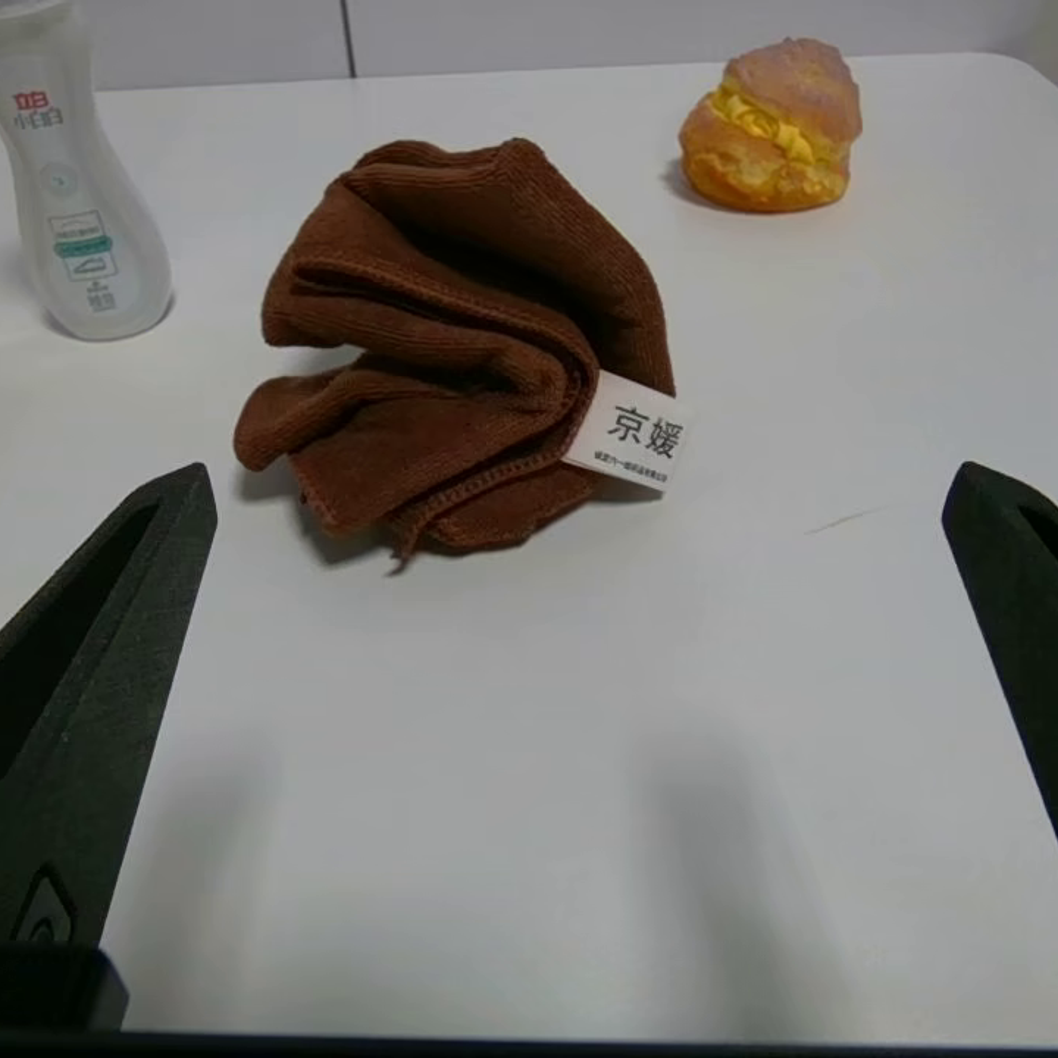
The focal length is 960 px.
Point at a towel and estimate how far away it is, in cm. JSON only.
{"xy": [457, 332], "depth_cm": 24.5}
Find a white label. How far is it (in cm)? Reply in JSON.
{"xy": [631, 432], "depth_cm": 26.5}
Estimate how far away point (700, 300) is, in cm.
36.8
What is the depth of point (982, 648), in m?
0.234
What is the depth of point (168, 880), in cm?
19.2
